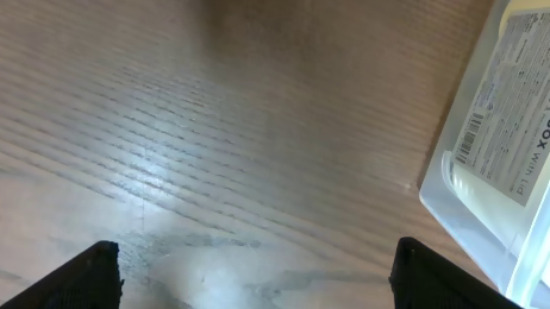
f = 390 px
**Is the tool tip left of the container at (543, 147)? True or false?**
True.

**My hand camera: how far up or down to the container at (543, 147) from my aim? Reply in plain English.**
Estimate: 0.2 centimetres up.

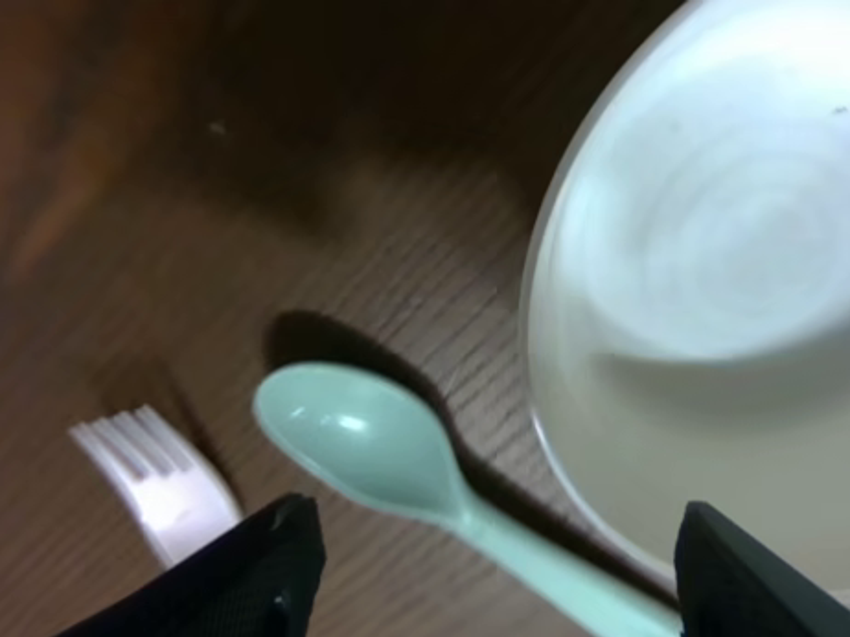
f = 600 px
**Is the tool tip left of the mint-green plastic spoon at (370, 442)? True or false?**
False.

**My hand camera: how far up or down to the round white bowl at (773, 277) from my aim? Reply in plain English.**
Estimate: 2.4 centimetres up.

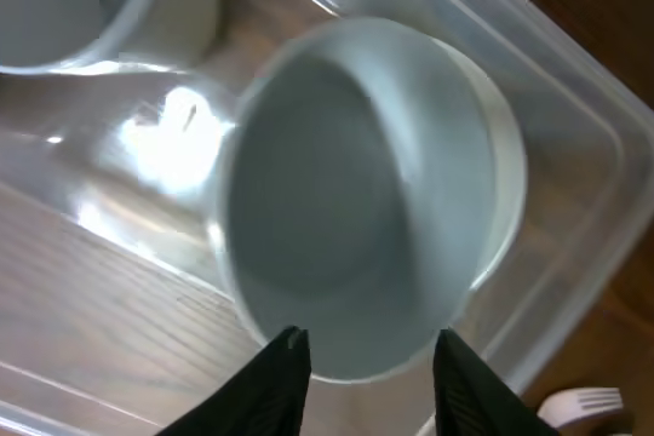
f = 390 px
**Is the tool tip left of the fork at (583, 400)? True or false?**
True.

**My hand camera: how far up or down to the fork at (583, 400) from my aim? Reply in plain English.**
Estimate: 15.5 centimetres down.

